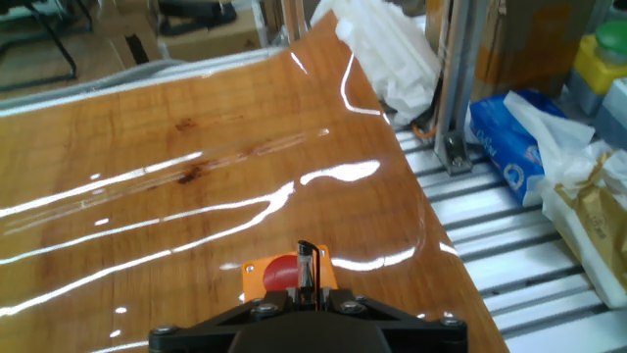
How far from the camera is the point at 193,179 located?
55.1cm

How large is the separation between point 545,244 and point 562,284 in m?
0.04

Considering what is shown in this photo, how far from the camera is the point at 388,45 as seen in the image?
0.59 meters

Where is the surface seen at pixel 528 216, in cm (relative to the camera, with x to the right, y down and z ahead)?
(22.5, 4.6, 47.2)

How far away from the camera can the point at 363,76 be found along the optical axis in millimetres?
612

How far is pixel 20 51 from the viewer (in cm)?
252.8

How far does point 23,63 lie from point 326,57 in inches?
96.18

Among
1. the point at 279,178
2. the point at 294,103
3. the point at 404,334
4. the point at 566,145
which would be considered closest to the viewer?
the point at 404,334

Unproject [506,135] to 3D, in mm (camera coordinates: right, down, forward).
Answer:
(213, -41, 498)

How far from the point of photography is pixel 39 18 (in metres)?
2.23

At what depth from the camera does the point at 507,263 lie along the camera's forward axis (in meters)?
0.44

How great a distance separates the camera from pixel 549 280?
422mm

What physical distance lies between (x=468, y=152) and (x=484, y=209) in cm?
8.6

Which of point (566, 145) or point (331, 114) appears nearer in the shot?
point (566, 145)

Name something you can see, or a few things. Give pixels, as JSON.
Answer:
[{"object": "pen", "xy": [306, 259]}]

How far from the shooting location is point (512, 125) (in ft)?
1.67

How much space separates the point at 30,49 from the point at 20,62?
121 mm

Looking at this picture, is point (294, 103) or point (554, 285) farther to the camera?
point (294, 103)
